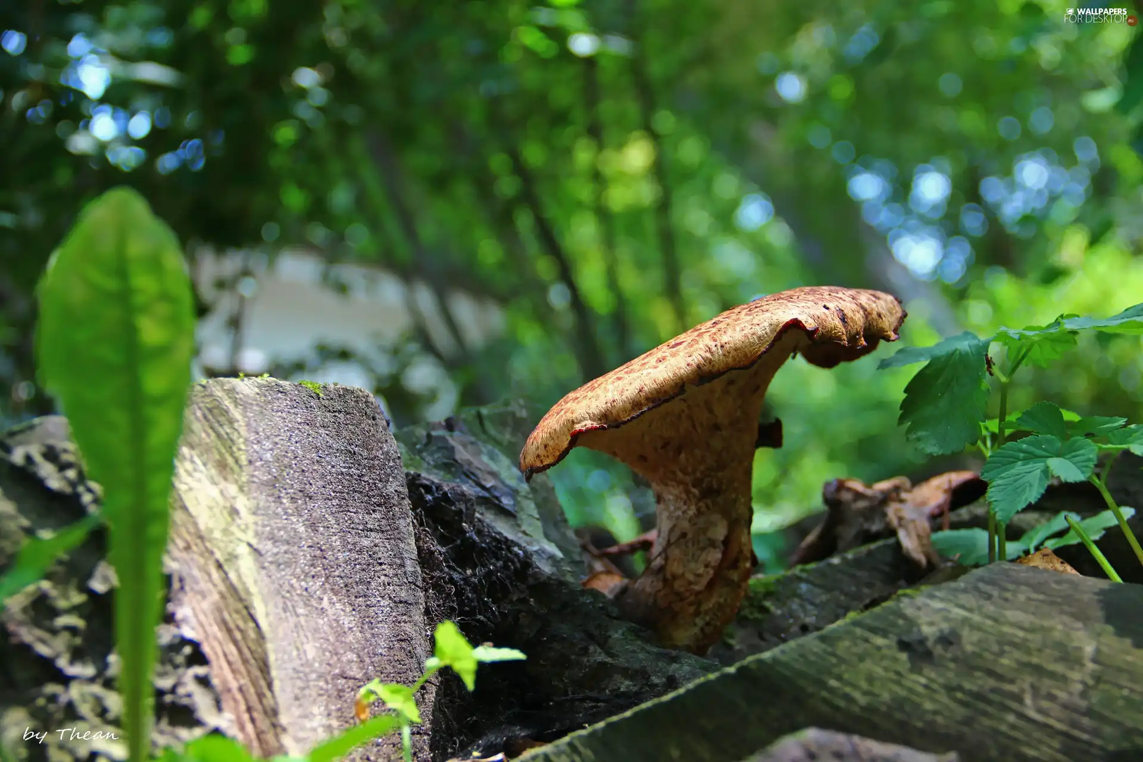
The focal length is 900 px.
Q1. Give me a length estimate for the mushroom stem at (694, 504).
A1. Roughly 10.1 centimeters

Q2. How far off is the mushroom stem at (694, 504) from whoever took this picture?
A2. Roughly 34.4 centimeters

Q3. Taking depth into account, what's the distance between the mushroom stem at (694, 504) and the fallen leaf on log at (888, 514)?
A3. Roughly 11.2 centimeters

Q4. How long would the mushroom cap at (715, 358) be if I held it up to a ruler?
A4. Roughly 12.7 centimeters

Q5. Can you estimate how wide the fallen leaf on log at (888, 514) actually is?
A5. Roughly 4.3 centimeters

